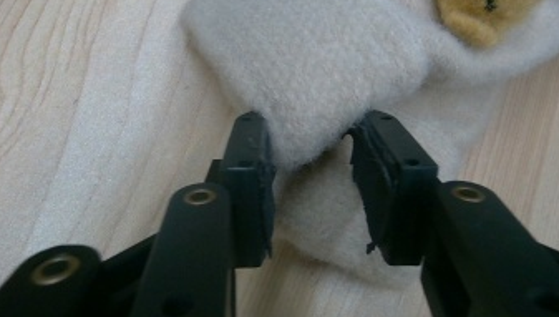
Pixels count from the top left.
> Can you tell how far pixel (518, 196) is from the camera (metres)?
That's 0.14 metres.
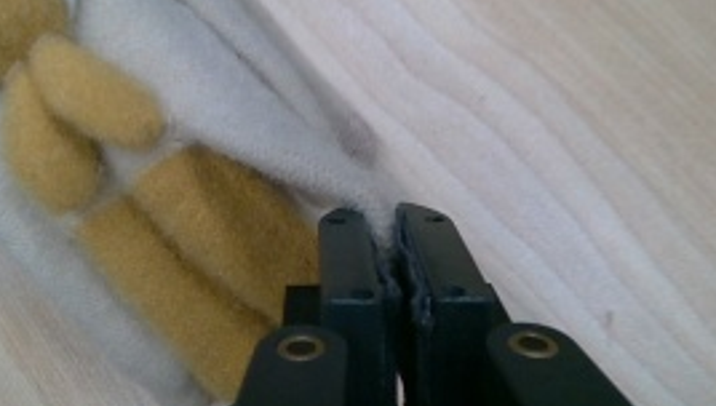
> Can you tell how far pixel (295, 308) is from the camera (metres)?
That's 0.09 metres.
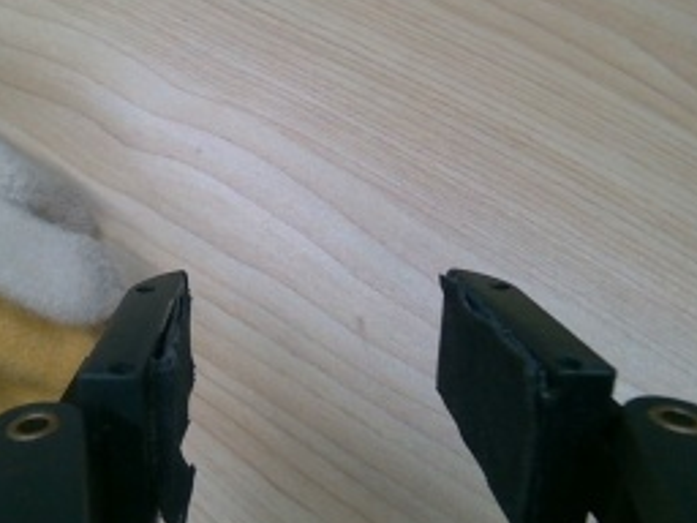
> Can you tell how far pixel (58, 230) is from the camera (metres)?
That's 0.15 metres.
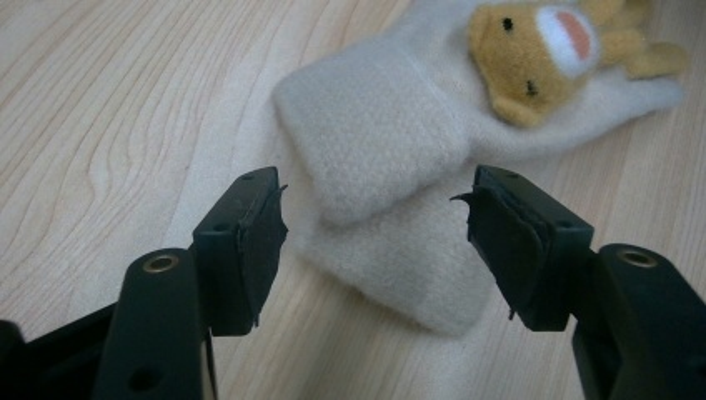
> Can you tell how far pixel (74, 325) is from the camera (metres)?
That's 0.06 metres.
